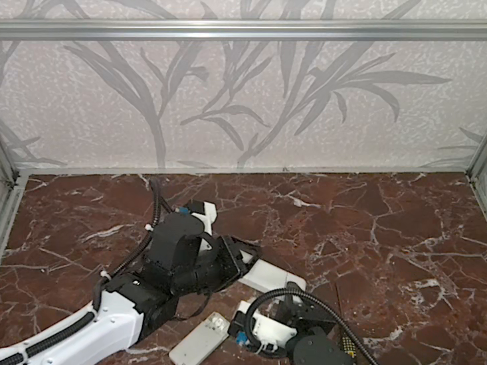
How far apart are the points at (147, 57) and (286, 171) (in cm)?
45.7
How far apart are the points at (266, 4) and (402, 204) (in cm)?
56.9
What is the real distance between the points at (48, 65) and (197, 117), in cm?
34.8
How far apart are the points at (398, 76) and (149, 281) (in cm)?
75.3
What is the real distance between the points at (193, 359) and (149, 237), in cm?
36.6
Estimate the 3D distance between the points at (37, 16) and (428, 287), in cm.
97.5
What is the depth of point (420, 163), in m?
1.296
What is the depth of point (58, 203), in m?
1.193
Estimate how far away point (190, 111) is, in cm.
116.3
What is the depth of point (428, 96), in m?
1.131
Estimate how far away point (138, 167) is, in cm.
128.6
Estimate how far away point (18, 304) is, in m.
1.012
